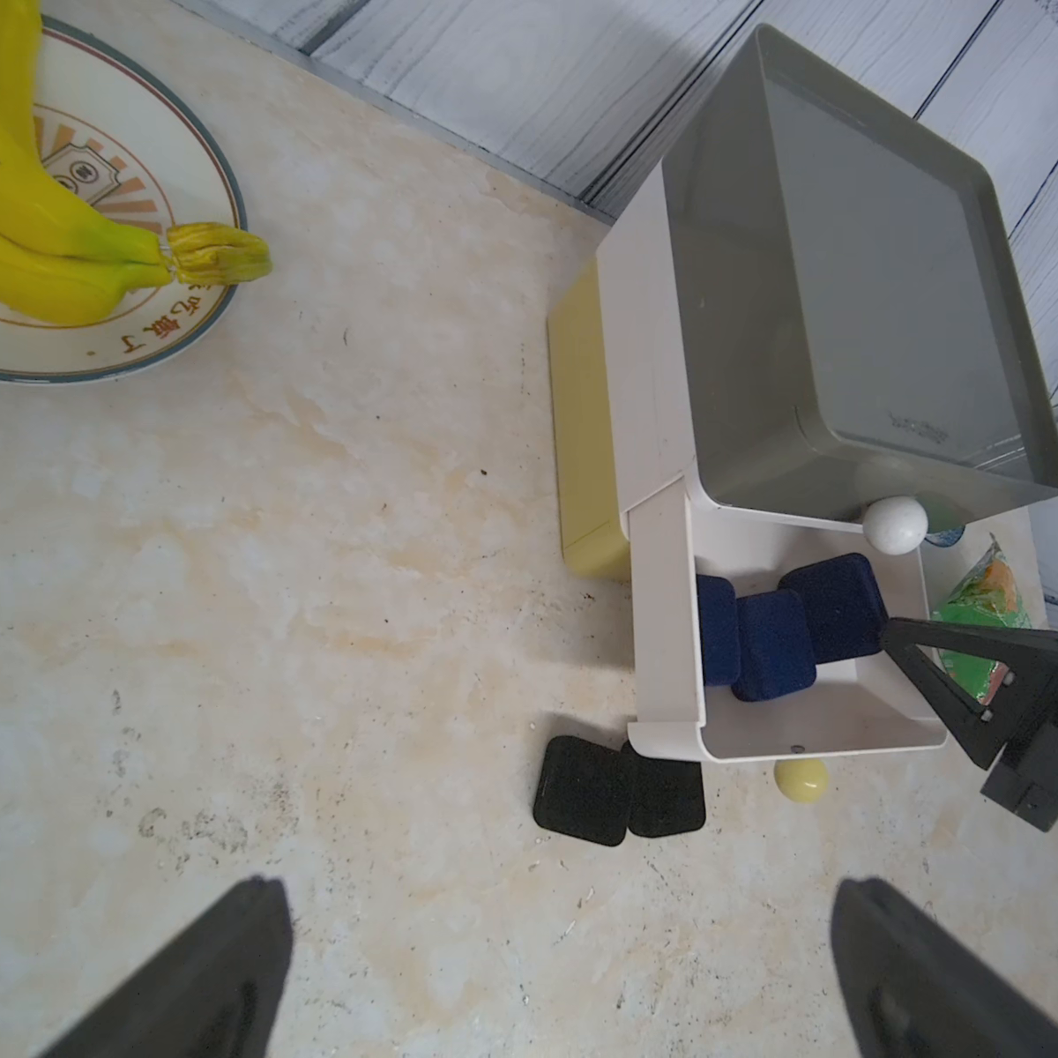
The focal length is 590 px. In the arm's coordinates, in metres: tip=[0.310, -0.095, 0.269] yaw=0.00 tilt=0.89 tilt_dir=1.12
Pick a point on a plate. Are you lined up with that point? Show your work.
Plate: pixel (217, 182)
Spot straight below the gripper: (312, 796)
Error right in the image ≈ -0.090 m
Error up in the image ≈ 0.314 m
Image right, in the arm's axes = (cos(yaw), sin(yaw)) = (cos(0.00), sin(0.00)) = (1.000, 0.000)
Image up, in the arm's axes = (-sin(yaw), cos(yaw)) = (0.000, 1.000)
Move = error right × image right + error up × image up = -0.090 × (1.000, 0.000) + 0.314 × (0.000, 1.000) = (-0.090, 0.314) m
New position = tip + move = (0.310, -0.095) + (-0.090, 0.314) = (0.220, 0.219) m
Distance to move = √((-0.090)² + 0.314²) = 0.327 m
Lined up (within 0.02 m)? 0.327 ≥ 0.02, so no
